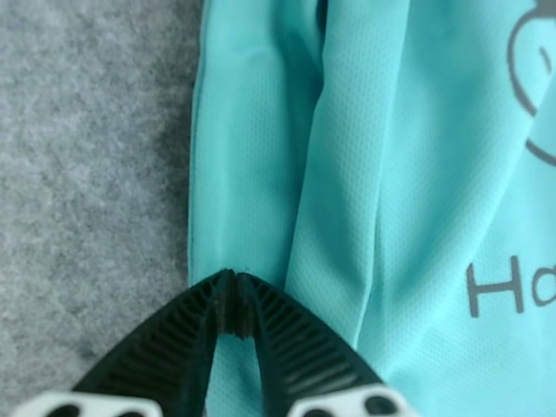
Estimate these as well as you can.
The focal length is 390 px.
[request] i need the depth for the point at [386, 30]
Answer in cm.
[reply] 10.2
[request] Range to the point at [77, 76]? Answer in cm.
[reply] 12.1
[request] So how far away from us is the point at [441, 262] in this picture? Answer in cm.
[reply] 11.6
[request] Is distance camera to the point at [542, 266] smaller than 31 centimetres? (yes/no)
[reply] Yes.
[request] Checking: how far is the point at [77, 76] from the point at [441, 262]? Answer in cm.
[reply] 12.3
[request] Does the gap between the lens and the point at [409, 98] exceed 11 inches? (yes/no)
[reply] No.
